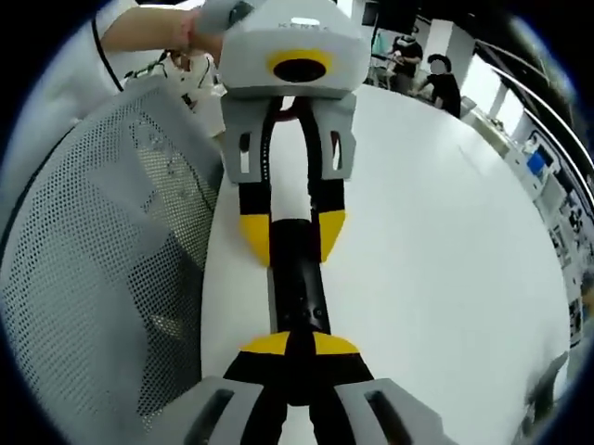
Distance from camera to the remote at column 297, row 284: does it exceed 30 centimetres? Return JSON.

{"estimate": false}

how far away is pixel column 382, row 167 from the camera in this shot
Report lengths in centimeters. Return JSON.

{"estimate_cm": 25.4}

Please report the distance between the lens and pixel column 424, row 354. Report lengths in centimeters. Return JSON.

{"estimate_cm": 12.4}

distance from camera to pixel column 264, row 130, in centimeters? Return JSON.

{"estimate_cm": 11.7}

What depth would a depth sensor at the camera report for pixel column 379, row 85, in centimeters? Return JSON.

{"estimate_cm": 153.8}

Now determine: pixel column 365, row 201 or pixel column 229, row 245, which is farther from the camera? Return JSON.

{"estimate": "pixel column 365, row 201"}

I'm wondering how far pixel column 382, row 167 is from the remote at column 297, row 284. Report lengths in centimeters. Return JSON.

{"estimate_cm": 21.4}

